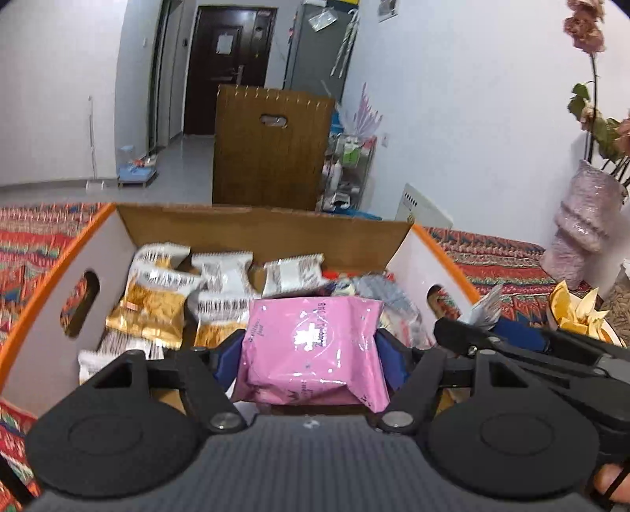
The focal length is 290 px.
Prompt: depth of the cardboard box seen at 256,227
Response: 289 mm

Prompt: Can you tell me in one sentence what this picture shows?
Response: A black gripper with blue pads is at an open box of small wrapped packets, with a pink packet between its jaws, on a table with a red patterned cloth in a white-walled room.

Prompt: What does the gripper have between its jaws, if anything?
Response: A shiny pink packet

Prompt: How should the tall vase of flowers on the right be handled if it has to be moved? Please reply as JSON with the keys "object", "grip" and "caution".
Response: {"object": "vase of flowers", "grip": "hold the body of the vase firmly, not the stems", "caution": "keep it upright and move it slowly, as it may tip or break"}

